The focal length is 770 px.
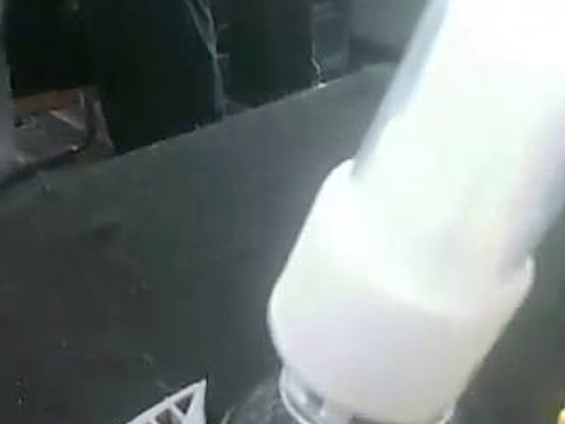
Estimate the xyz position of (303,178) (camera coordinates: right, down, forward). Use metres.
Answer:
(0.011, -0.018, 0.405)

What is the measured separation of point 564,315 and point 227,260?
0.459 ft

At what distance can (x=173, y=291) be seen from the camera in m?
0.32

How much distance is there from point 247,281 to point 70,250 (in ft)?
0.28

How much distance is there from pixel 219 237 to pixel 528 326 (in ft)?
0.47

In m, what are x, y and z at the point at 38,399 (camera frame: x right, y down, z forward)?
(-0.084, 0.064, 0.262)

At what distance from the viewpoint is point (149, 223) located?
0.37m

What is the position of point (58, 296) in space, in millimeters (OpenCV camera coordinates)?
(-92, 35, 317)

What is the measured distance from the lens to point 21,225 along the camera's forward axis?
0.37 metres

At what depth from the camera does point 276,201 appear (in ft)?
1.25

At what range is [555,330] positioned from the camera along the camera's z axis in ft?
0.93

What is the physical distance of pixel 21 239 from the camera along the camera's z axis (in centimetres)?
36.1

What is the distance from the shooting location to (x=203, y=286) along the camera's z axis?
1.042 ft

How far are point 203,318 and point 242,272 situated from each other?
35 millimetres

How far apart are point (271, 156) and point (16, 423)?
0.22 m

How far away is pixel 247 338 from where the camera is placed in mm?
286

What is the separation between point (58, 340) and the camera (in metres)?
0.29
